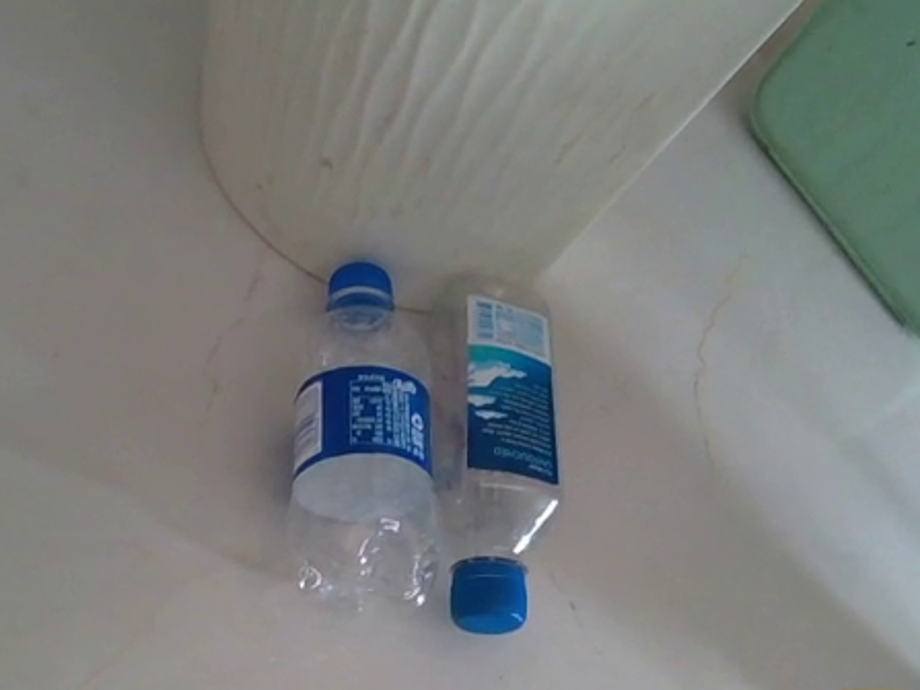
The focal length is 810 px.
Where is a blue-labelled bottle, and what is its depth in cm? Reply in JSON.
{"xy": [361, 528], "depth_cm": 30.8}
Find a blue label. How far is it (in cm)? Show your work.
Pixel: (350, 410)
Edges: (296, 421), (428, 419)
Size in pixels = √((428 − 296)² + (421 − 419)²) = 132 px
Real size ≈ 5.2 cm
Distance from the camera = focal length × real size ÷ size in pixels = 810 × 5.2 ÷ 132 = 31.9 cm
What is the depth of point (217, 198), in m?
0.40
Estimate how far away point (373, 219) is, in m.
0.36
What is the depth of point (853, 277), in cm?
56.8
